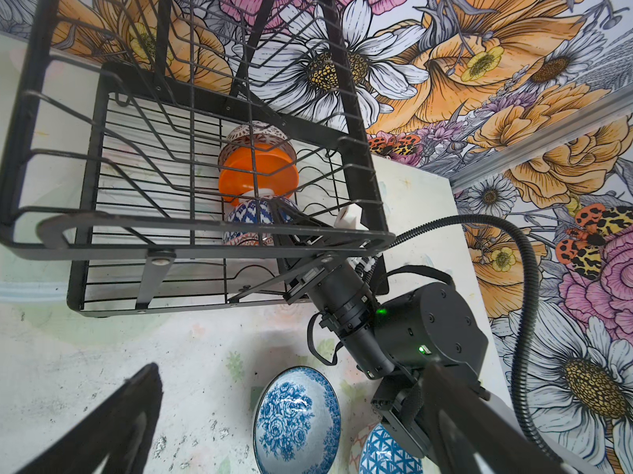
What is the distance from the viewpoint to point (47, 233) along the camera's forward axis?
0.095 metres

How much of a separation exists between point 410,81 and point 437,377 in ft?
1.706

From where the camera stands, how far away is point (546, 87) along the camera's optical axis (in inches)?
22.05

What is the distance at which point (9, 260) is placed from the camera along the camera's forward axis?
249 mm

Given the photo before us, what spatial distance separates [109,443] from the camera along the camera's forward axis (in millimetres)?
66

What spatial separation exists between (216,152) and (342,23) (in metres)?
0.259

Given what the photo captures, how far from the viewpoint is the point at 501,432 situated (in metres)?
0.072

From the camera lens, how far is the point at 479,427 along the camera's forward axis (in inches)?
3.03

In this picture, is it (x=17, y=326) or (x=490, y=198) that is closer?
(x=17, y=326)

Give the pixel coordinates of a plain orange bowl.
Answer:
(258, 172)

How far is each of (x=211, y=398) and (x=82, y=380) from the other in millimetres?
136

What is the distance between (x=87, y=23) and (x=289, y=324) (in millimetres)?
479

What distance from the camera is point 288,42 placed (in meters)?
0.385

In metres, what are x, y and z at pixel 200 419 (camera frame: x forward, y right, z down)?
(0.310, -0.138, 0.201)

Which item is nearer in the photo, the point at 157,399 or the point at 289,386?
the point at 157,399

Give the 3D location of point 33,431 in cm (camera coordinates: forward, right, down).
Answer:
(23.1, -26.5, 17.0)

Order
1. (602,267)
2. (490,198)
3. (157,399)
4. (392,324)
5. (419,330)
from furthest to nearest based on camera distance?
(490,198) > (602,267) > (392,324) > (419,330) > (157,399)

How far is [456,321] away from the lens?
223mm
